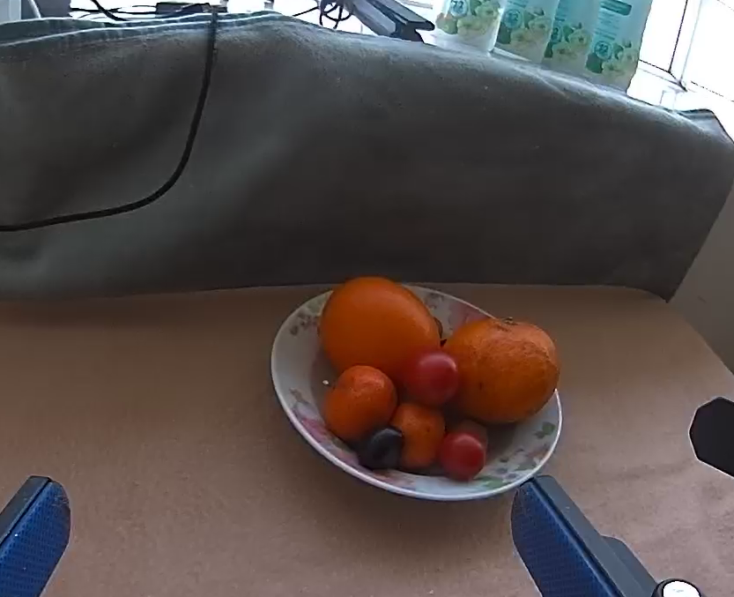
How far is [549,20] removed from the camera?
1.627 feet

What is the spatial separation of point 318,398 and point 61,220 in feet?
0.58

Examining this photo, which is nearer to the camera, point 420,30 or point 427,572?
point 427,572

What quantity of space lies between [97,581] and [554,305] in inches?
15.68

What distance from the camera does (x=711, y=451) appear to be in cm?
12.4

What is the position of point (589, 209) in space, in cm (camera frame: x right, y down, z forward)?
(18.8, -7.5, 42.5)

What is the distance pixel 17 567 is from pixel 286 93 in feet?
0.94

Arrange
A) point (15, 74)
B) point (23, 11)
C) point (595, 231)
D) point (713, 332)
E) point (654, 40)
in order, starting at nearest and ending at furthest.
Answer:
1. point (15, 74)
2. point (23, 11)
3. point (595, 231)
4. point (713, 332)
5. point (654, 40)

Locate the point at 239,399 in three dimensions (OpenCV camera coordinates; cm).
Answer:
(-7.5, 5.9, 30.9)

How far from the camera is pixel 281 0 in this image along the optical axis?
0.61 meters

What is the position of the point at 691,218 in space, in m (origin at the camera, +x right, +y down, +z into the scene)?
(0.320, -0.081, 0.460)

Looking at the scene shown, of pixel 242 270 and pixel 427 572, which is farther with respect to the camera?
pixel 242 270

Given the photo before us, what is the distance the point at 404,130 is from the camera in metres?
0.33

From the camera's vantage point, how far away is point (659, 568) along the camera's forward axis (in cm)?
25.4

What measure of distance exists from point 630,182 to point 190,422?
39.0 cm

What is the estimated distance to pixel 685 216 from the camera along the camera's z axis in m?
0.46

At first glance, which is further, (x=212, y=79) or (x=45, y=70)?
(x=212, y=79)

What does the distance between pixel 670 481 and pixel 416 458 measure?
0.19 m

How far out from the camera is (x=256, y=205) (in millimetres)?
322

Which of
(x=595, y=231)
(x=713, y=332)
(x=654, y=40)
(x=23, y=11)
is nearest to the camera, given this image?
(x=23, y=11)

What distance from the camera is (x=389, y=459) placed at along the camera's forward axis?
25.9cm

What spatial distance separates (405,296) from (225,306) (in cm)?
13.0

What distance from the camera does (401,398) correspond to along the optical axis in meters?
0.29
